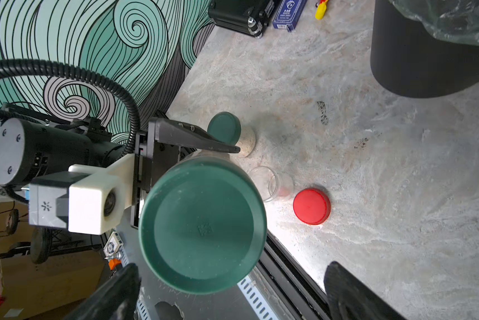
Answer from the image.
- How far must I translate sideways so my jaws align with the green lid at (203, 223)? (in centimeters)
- Left 1.5 centimeters
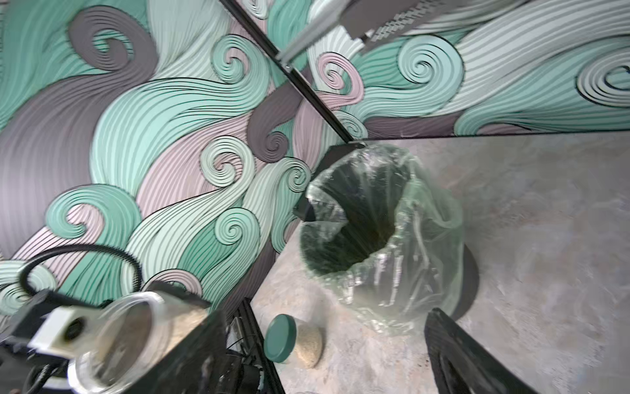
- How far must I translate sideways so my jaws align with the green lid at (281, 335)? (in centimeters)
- Left 8.6 centimeters
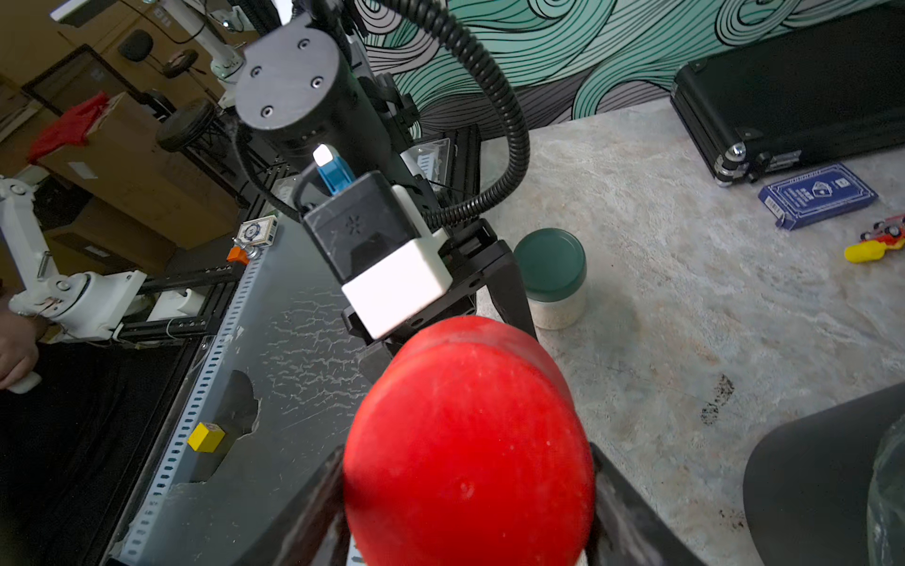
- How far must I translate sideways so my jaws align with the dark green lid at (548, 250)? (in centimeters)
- Right 9.7 centimeters
